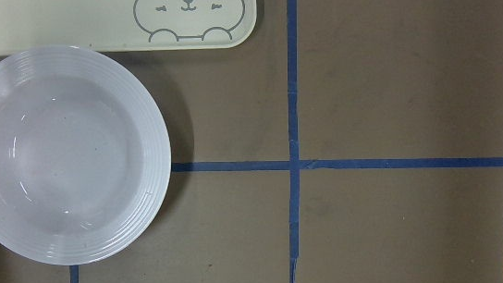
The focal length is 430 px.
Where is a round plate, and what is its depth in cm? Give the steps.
Pixel: (72, 183)
Edges: (73, 47), (73, 264)
Size in pixels = 264 − 47 = 217 px
True size ≈ 22.0 cm
Distance = focal length × true size / size in pixels = 430 × 22.0 / 217 = 43.6 cm
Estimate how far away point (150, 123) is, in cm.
43.3
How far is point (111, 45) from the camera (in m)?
0.454
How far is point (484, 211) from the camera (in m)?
0.467
